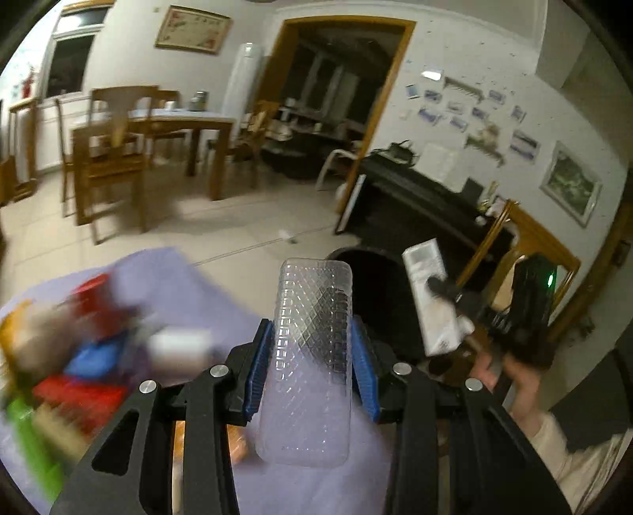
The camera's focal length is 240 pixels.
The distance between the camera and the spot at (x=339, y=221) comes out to 232 cm.
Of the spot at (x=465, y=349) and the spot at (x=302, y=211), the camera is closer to the spot at (x=465, y=349).
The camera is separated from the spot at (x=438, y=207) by 159 cm.
